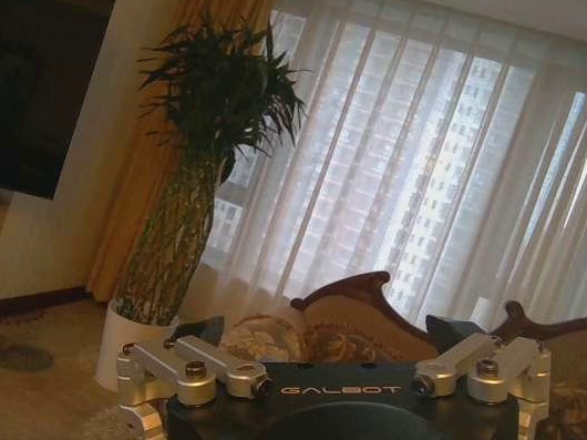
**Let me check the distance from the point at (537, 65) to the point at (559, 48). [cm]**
~14.0 cm

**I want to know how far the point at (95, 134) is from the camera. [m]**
Looks like 2.344 m.

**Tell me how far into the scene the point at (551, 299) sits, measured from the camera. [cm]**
I'd say 226.5 cm.

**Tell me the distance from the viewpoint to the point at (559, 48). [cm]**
That's 227.5 cm.

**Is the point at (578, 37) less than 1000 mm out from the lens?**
Nope

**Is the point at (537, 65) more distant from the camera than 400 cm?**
Nope

